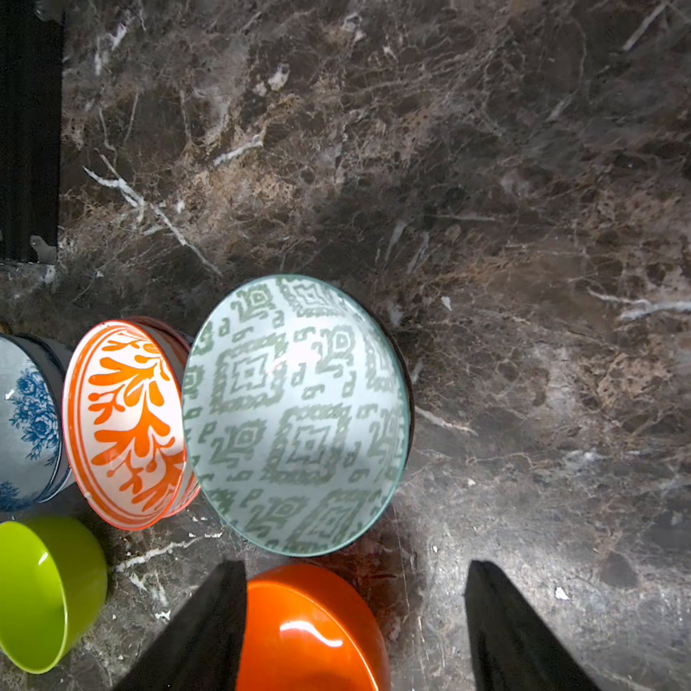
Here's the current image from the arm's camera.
Is the pale green patterned bowl at pixel column 296, row 394 still farther away than 8 centimeters along the line the tool tip is pointing?
[A] No [B] Yes

B

Would moving the gripper 30 centimeters in its pointing direction leave it still before the plain lime bowl at pixel column 39, row 612?
[A] Yes [B] No

B

Is the gripper going to be short of the plain orange bowl at pixel column 315, row 644 even after moving 4 centimeters in the direction it points?
[A] No [B] Yes

B

what correction lines the end effector up with the plain lime bowl at pixel column 39, row 612? horizontal and vertical
[A] right: 27.8 centimeters, down: 25.7 centimeters [B] left: 27.8 centimeters, down: 25.7 centimeters [C] left: 27.8 centimeters, up: 25.7 centimeters [D] right: 27.8 centimeters, up: 25.7 centimeters

B

What two moves in the plane at right angles to the fingers would put the TCP in line with the plain orange bowl at pixel column 315, row 644?
[A] left: 2.4 centimeters, down: 18.3 centimeters [B] left: 2.4 centimeters, up: 18.3 centimeters [C] right: 2.4 centimeters, down: 18.3 centimeters [D] right: 2.4 centimeters, up: 18.3 centimeters

A

